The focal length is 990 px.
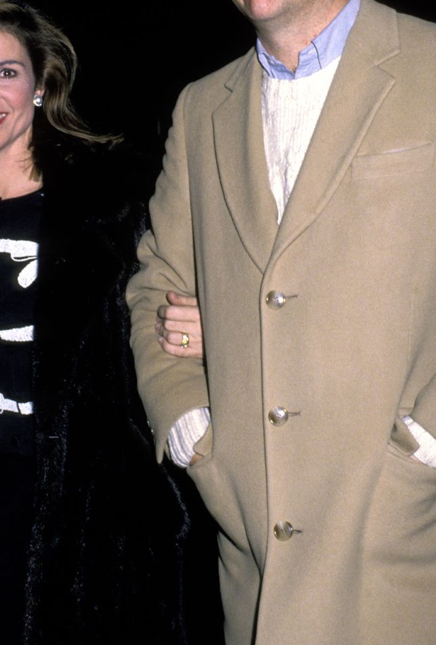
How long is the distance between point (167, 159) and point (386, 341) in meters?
0.68

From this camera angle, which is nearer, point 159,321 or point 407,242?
point 407,242

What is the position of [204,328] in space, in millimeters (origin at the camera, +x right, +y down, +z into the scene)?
(-25, 11, 1841)

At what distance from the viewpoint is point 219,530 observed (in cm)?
188

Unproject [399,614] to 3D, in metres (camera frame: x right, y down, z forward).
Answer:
(0.29, 0.47, 1.59)

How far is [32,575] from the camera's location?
6.54 feet

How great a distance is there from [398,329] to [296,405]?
0.21m

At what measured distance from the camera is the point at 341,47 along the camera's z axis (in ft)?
5.58

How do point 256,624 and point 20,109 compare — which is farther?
point 20,109

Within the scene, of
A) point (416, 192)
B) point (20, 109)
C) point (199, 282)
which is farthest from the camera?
point (20, 109)

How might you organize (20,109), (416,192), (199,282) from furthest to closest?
(20,109) → (199,282) → (416,192)

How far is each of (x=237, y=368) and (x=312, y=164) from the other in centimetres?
38

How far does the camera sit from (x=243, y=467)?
5.62 feet

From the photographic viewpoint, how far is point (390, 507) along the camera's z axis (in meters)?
1.56

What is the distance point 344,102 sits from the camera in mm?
1607

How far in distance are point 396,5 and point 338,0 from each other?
447 cm

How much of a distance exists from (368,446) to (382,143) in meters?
0.48

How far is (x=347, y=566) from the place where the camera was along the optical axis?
1588 mm

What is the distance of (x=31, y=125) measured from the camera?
2285 millimetres

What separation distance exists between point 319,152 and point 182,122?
48 cm

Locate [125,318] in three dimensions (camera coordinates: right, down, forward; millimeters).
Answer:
(-196, -9, 2097)

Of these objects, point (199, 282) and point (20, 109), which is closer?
point (199, 282)

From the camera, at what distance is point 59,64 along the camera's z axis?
231cm
